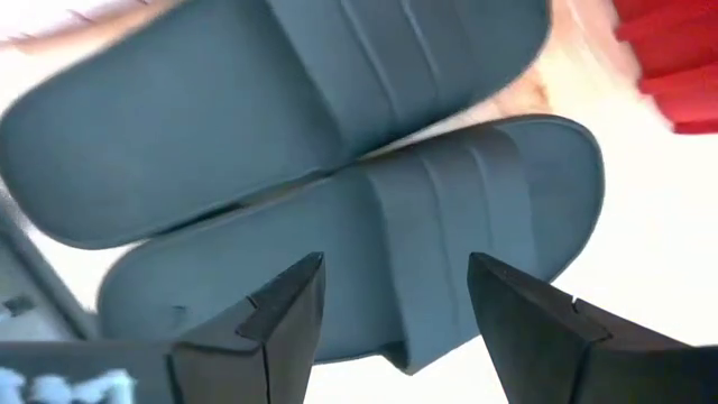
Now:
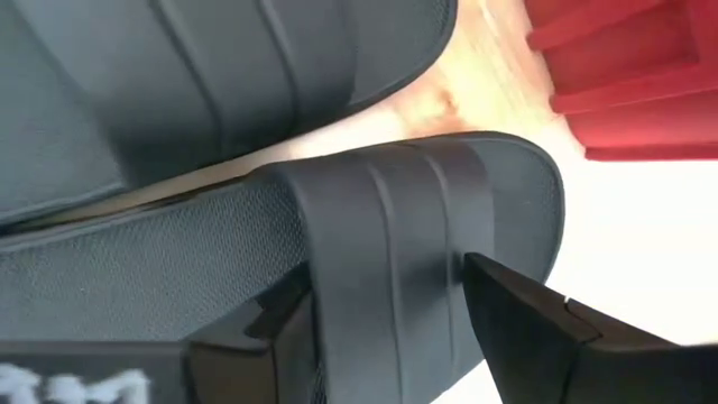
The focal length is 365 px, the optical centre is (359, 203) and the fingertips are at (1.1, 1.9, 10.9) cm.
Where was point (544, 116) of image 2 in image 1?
[632, 96]
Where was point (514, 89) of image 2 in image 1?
[602, 76]
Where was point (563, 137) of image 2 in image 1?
[651, 114]
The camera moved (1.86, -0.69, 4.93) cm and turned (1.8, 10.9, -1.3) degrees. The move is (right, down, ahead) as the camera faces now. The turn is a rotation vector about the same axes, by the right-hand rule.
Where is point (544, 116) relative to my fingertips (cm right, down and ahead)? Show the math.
Match in image 1: (632, 96)
Lens distortion: small, but the parallax is too slight for a reliable depth
Estimated depth ≈ 16.1 cm
Right of the camera = (x - centre x) * depth / focal length = (544 - 359) * 16.1 / 365 = 8.2 cm
Down from the camera = (y - centre y) * depth / focal length = (116 - 203) * 16.1 / 365 = -3.8 cm
Offset = (right, down, depth) - fingertips = (8.2, -3.8, 16.1) - (1.1, 1.9, 10.9) = (7.1, -5.7, 5.2) cm
If I closed now, would that point be between the fingertips? no
